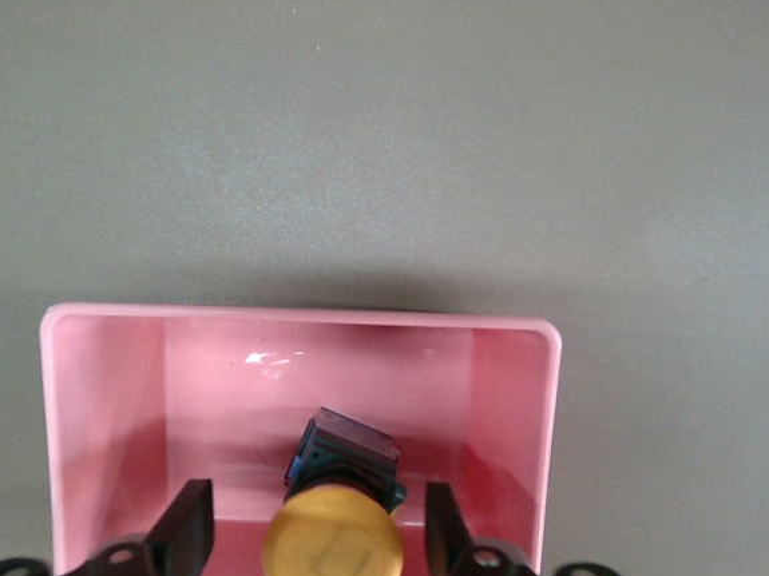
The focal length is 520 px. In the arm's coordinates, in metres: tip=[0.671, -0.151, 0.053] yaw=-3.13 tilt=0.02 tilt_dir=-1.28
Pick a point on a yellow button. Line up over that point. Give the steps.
Yellow button: pixel (333, 556)
Spot straight below the gripper: (322, 507)
Error right in the picture ≈ 0.005 m
Error up in the picture ≈ -0.001 m
Picture right, in the arm's axes = (cos(yaw), sin(yaw)) = (cos(-3.13), sin(-3.13)) = (-1.000, -0.012)
Picture up, in the arm's axes = (-sin(yaw), cos(yaw)) = (0.012, -1.000)
Move = error right · picture right + error up · picture up = 0.005 · (-1.000, -0.012) + (-0.001) · (0.012, -1.000) = (-0.005, 0.001) m
Target = tip + move = (0.671, -0.151) + (-0.005, 0.001) = (0.666, -0.150) m
Distance to move = √((-0.005)² + 0.001²) = 0.005 m
Already lined up (within 0.02 m)? 0.005 < 0.02, so yes
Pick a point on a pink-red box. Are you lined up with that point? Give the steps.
Pink-red box: pixel (99, 397)
Spot straight below the gripper: (322, 507)
Error right in the picture ≈ -0.072 m
Error up in the picture ≈ 0.035 m
Picture right, in the arm's axes = (cos(yaw), sin(yaw)) = (cos(-3.13), sin(-3.13)) = (-1.000, -0.012)
Picture up, in the arm's axes = (-sin(yaw), cos(yaw)) = (0.012, -1.000)
Move = error right · picture right + error up · picture up = -0.072 · (-1.000, -0.012) + 0.035 · (0.012, -1.000) = (0.072, -0.034) m
Target = tip + move = (0.671, -0.151) + (0.072, -0.034) = (0.743, -0.185) m
Distance to move = √(0.072² + (-0.034)²) = 0.080 m
Lined up (within 0.02 m)? 0.080 ≥ 0.02, so no
